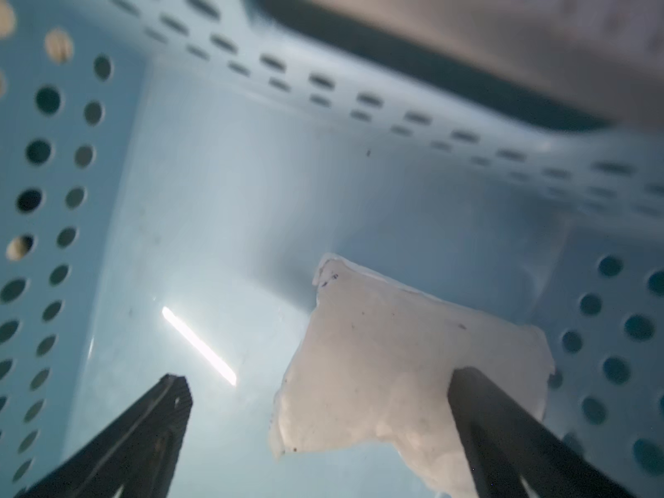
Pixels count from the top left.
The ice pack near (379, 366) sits 3.8in from the camera.
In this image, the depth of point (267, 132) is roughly 4.5in.
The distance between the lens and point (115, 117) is 4.0in.
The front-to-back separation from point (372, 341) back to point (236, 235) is 1.0in.
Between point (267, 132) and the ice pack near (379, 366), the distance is 3.8in.
